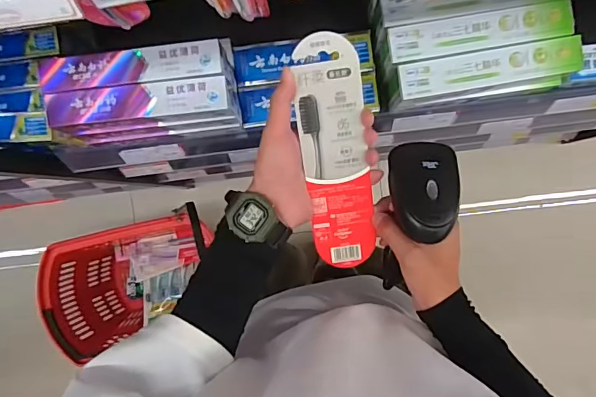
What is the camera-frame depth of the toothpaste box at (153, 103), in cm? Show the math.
Edge pixels: (45, 111), (235, 95)
Physical span parallel to the image plane: about 23.0 cm
Span in the image = sqrt((235 - 45)^2 + (111 - 95)^2) = 191 px
Focal length: about 460 px
Depth = focal length * physical span / span in the image = 460 * 23.0 / 191 = 55.4 cm
